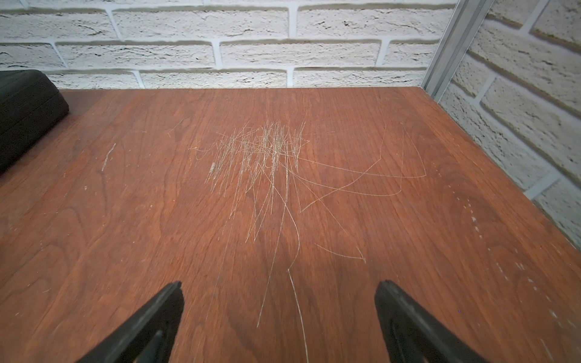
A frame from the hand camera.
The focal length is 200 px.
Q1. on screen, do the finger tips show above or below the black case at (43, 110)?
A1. Below.

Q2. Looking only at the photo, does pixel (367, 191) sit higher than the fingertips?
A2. Yes.

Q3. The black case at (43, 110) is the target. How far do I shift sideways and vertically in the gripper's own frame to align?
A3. Left: 33.4 cm and up: 4.0 cm.

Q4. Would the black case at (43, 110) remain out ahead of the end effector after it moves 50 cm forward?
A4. No.

